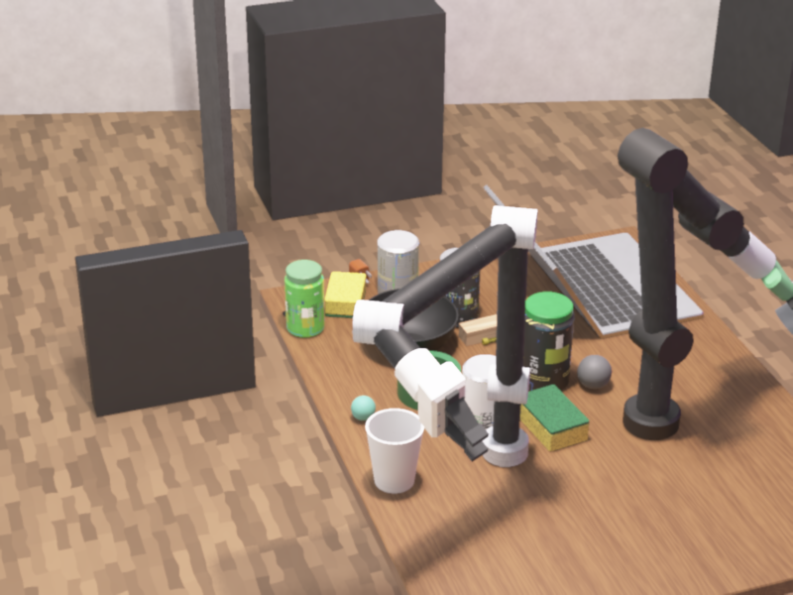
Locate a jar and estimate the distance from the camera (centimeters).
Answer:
(548, 339), 253.4 centimeters

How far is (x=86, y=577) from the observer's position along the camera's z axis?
356.9 cm

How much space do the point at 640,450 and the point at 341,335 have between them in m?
0.576

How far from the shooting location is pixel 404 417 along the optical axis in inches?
94.03

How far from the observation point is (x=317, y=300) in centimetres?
269.8

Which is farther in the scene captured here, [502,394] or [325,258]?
[325,258]

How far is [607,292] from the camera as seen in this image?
284.2 cm

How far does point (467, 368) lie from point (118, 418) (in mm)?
1814

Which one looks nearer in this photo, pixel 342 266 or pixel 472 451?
pixel 472 451

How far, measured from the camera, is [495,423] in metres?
2.420

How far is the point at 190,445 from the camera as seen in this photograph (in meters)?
3.978

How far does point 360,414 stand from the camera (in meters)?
2.513

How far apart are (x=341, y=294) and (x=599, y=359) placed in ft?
1.596

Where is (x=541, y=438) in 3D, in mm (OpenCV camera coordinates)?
(229, 223, 2483)

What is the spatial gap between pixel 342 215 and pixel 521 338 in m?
2.707

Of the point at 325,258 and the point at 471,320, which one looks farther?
the point at 325,258

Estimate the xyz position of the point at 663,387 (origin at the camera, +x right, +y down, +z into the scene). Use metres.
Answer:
(0.417, 0.140, 2.460)

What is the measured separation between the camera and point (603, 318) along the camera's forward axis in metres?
2.768

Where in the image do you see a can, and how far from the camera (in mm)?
(396, 260), 2782 mm
